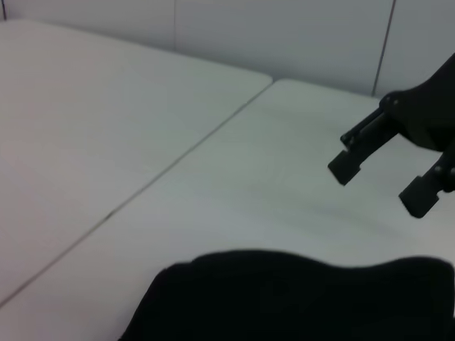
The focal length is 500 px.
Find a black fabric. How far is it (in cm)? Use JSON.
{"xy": [239, 296], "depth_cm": 39.4}
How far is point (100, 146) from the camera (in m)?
0.616
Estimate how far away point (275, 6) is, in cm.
85.7
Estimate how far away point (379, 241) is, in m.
0.494
